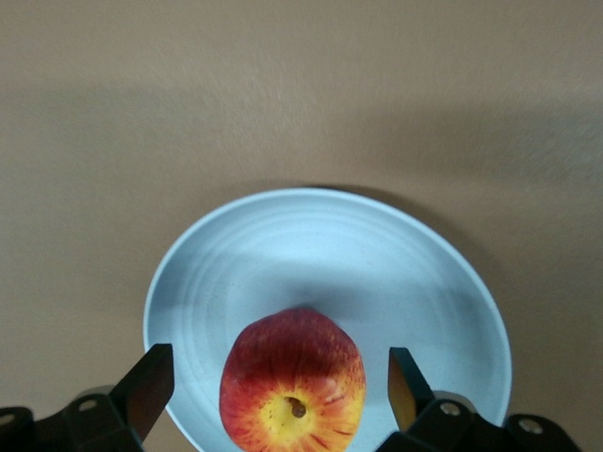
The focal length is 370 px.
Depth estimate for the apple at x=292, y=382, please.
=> About 156 mm
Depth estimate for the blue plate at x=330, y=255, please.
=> About 197 mm
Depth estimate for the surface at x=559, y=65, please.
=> About 159 mm
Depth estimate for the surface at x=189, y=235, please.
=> About 192 mm
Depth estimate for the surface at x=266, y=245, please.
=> About 202 mm
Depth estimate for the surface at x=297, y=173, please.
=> About 195 mm
